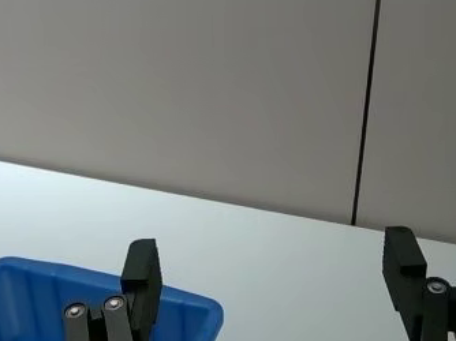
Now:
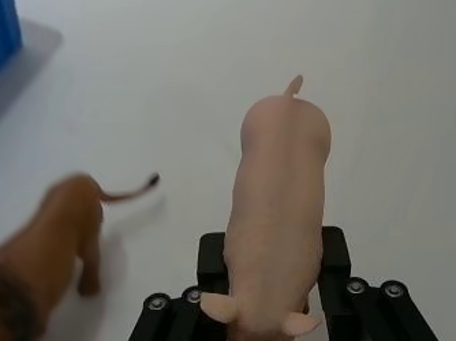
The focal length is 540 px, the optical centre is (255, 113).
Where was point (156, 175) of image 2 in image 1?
out of view
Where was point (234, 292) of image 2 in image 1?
out of view
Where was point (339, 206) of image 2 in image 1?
out of view
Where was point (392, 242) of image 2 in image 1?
out of view
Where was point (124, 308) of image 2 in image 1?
out of view
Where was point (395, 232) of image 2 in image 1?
out of view
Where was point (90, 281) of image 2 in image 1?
out of view
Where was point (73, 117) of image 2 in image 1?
out of view
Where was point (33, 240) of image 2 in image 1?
out of view
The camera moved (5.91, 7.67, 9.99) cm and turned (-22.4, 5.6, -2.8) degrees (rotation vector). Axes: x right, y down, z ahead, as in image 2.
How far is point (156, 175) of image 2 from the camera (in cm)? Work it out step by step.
Match in image 1: out of view, so can't triangulate
Estimated depth ≈ 25.5 cm
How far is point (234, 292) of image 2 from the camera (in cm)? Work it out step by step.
Match in image 1: out of view, so can't triangulate
Estimated depth ≈ 15.1 cm
